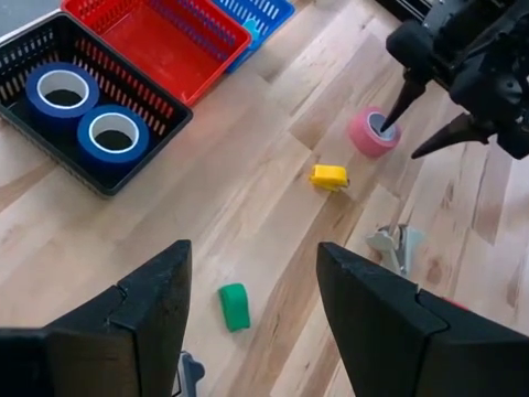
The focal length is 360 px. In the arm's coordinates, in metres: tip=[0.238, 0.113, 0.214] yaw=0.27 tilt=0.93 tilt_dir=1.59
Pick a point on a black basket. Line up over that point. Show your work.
Black basket: pixel (7, 66)
Going straight down, the gripper lands at: (152, 357)
Offset right in the picture ≈ -0.155 m
Offset up in the picture ≈ 0.214 m
Picture right, in the arm's axes = (cos(yaw), sin(yaw)) = (cos(0.27), sin(0.27)) = (0.964, 0.267)
Picture up, in the arm's axes = (-sin(yaw), cos(yaw)) = (-0.267, 0.964)
Move = offset right × picture right + offset up × picture up = -0.155 × (0.964, 0.267) + 0.214 × (-0.267, 0.964) = (-0.207, 0.165) m
New position = tip + move = (0.238, 0.113) + (-0.207, 0.165) = (0.031, 0.278) m
Length of the move = √((-0.207)² + 0.165²) = 0.265 m
Already lined up (within 0.02 m)? 0.265 ≥ 0.02, so no
